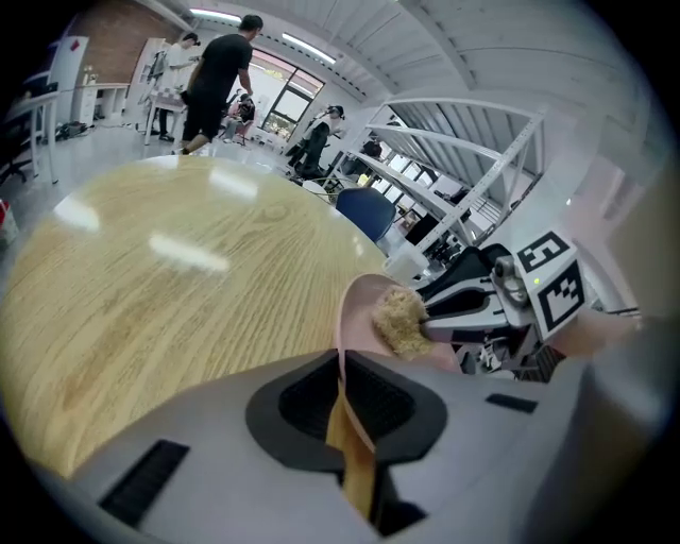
Find the depth of the spot at column 428, row 308. Tell me briefly.

About 7.9 in.

Find the depth of the spot at column 284, row 206. Tell me briefly.

About 10.8 in.

Find the depth of the spot at column 376, row 320. Tell me briefly.

About 7.2 in.

Find the depth of the spot at column 384, row 202. Tell me briefly.

About 40.9 in.

Find the depth of the spot at column 445, row 218. Tell me briefly.

About 30.6 in.

Find the depth of the spot at column 281, row 210. Tell me briefly.

About 10.1 in.

What's the camera depth reading for the spot at column 373, row 255? Tell me briefly.

Around 15.0 in.

Estimate how far the spot at column 445, row 218 lies from the spot at column 376, row 320 in the physical scene. Tell me briefly.

Around 34.8 in, point to point.

